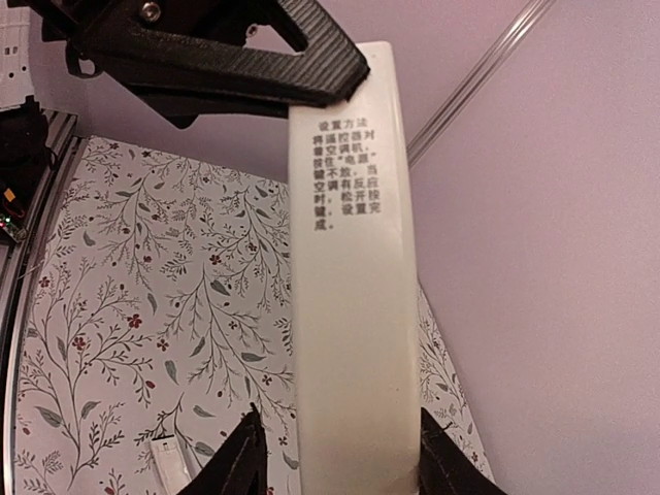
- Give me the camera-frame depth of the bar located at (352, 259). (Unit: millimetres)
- 75 millimetres.
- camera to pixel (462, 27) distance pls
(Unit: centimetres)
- 59.3 centimetres.
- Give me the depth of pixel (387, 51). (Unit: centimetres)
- 8.1 centimetres.
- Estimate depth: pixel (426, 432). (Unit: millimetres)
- 75 millimetres.
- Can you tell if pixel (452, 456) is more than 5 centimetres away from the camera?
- Yes.
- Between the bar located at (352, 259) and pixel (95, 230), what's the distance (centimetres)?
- 47.6 centimetres.
